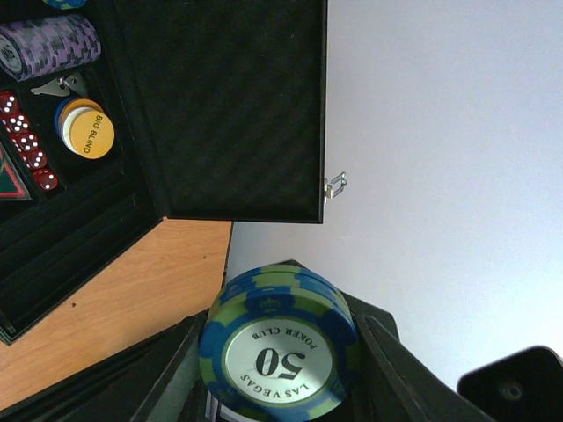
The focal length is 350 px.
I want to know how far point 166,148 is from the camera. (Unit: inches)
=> About 15.7 inches
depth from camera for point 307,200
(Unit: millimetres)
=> About 415 millimetres
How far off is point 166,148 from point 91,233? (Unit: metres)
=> About 0.126 metres
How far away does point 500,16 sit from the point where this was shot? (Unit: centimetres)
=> About 53.2 centimetres
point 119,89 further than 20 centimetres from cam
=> Yes
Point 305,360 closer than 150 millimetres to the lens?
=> Yes
